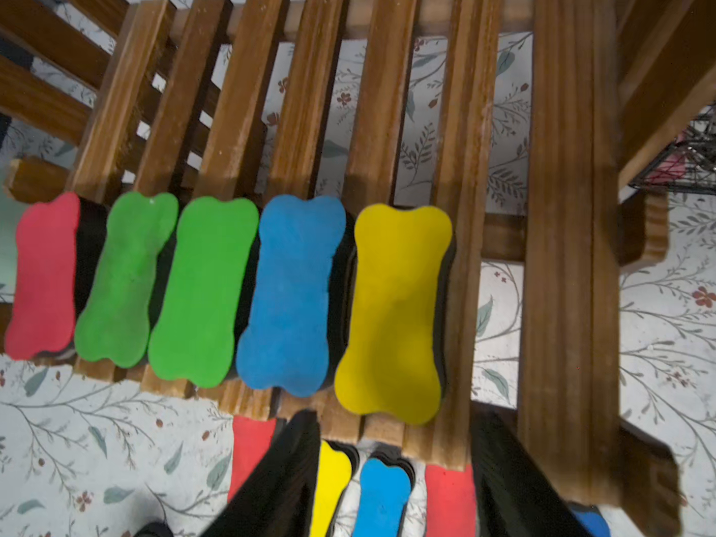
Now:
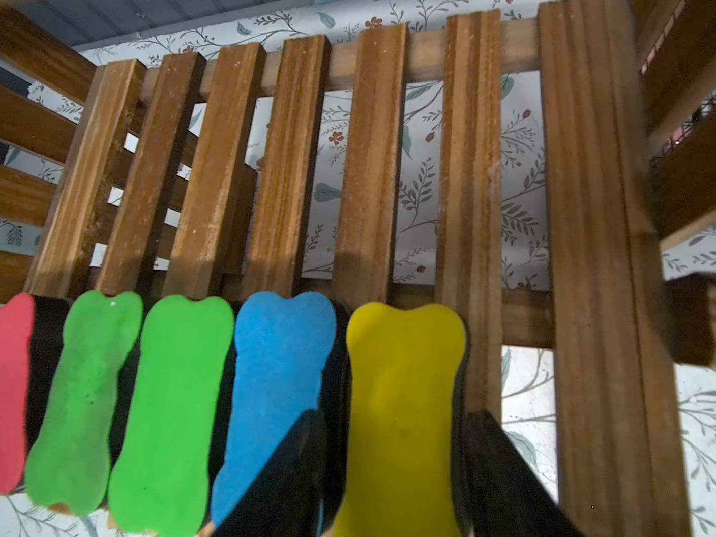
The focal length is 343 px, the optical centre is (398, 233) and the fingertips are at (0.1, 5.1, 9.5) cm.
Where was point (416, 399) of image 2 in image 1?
[408, 278]
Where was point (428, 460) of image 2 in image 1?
[416, 322]
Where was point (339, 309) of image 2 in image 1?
[348, 214]
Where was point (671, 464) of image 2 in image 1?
[608, 343]
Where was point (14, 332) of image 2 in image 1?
[62, 223]
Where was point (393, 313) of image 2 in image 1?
[394, 212]
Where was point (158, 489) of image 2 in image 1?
[191, 346]
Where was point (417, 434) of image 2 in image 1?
[407, 303]
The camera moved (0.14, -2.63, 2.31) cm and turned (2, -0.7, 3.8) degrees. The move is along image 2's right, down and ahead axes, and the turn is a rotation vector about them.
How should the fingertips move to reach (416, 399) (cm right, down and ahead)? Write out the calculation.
Match in image 1: (408, 278)
Lens distortion: small
Corrected for the turn = (408, 278) rotated by (-2, 0.7, -3.8) degrees = (416, 289)
Disparity in y = 289 - 399 = -110 px
Pixels from centre = 289 - 233 = 56 px
Depth = (focal length * move down - pixels from centre * move ahead) / disparity = (343 * (-2.63) - 56 * 2.31) / (-110) = (-902.09 - 129.36) / (-110) = -1031.45 / (-110) = 9.4 cm
Right of the camera ≈ 0.5 cm
Down from the camera ≈ 4.3 cm
Offset = (right, down, depth) - fingertips = (0.5, 4.3, 9.4) - (0.1, 5.1, 9.5) = (0.4, -0.8, -0.1) cm
Would the fingertips close on that exact spot? yes
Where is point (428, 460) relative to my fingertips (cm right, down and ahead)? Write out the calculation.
Match in image 1: (416, 322)
Lens distortion: small
Corrected for the turn = (416, 322) rotated by (-2, 0.7, -3.8) degrees = (427, 333)
Disparity in y = 333 - 460 = -127 px
Pixels from centre = 333 - 233 = 100 px
Depth = (focal length * move down - pixels from centre * move ahead) / disparity = (343 * (-2.63) - 100 * 2.31) / (-127) = (-902.09 - 231) / (-127) = -1133.09 / (-127) = 8.9 cm
Right of the camera ≈ 0.8 cm
Down from the camera ≈ 5.5 cm
Offset = (right, down, depth) - fingertips = (0.8, 5.5, 8.9) - (0.1, 5.1, 9.5) = (0.7, 0.4, -0.6) cm
Would the fingertips close on that exact spot? yes
